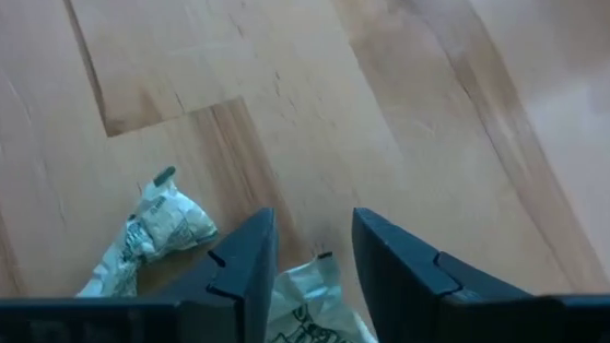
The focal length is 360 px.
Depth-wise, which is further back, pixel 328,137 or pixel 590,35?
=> pixel 590,35
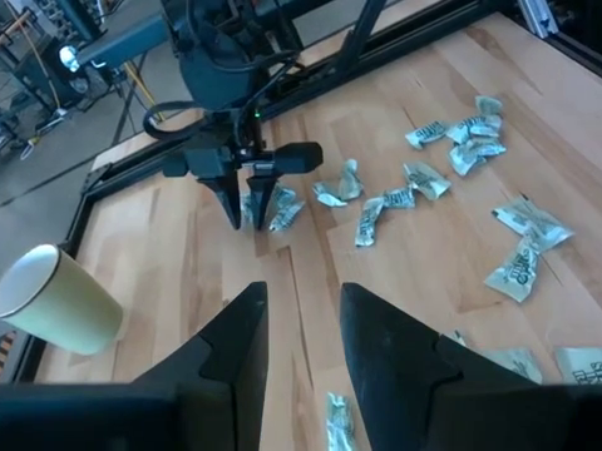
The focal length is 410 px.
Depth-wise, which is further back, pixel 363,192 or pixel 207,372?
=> pixel 363,192
